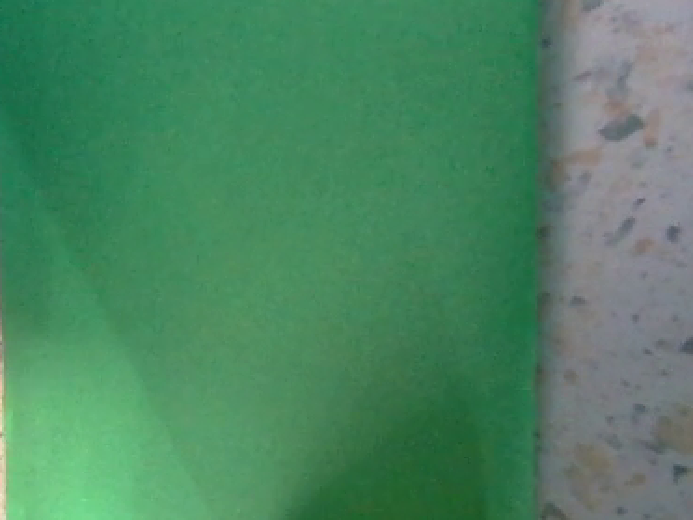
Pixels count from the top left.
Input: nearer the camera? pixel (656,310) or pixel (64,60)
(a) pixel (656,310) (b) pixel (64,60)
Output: a
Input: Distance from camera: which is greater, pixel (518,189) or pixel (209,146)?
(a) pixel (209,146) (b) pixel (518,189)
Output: a
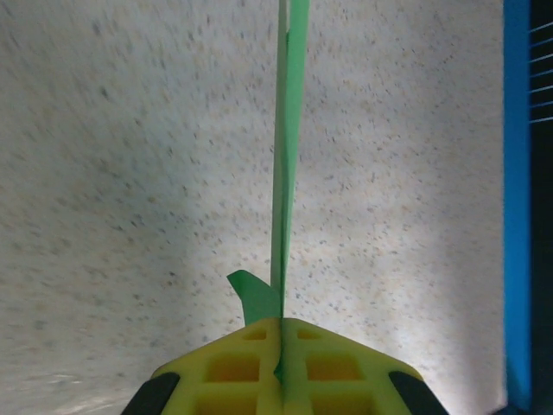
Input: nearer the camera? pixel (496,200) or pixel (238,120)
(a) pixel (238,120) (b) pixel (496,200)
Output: a
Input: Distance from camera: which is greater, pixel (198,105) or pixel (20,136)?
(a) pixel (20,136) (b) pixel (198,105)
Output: b
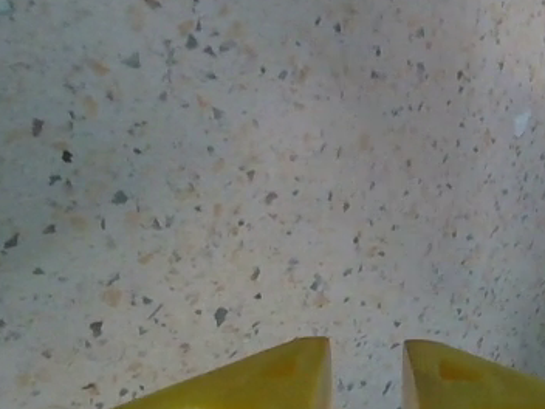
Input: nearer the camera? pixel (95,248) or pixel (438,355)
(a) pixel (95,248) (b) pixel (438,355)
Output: b
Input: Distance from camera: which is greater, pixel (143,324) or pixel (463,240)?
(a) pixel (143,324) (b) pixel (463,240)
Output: b
